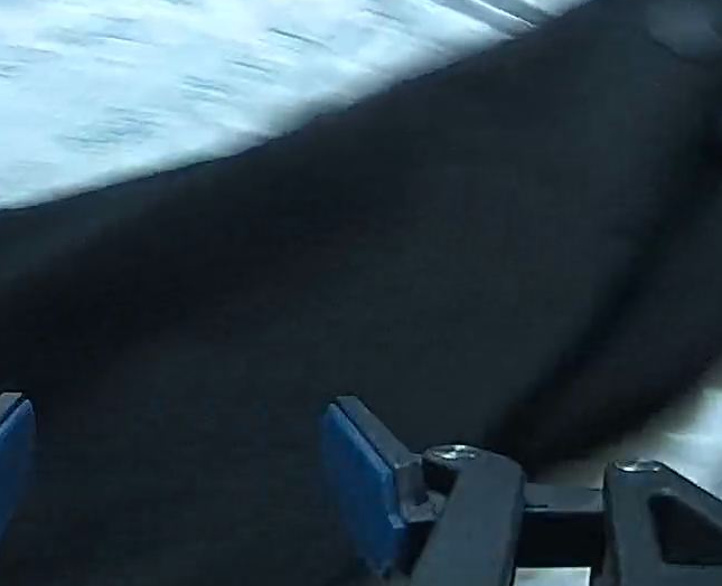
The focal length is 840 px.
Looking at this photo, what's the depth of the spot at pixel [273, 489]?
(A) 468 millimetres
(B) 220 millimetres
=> (B) 220 millimetres
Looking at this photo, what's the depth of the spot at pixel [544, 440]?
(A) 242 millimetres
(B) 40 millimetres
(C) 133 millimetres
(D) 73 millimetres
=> (A) 242 millimetres
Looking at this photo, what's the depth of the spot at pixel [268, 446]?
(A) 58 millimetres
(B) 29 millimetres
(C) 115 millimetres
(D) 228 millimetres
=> (D) 228 millimetres
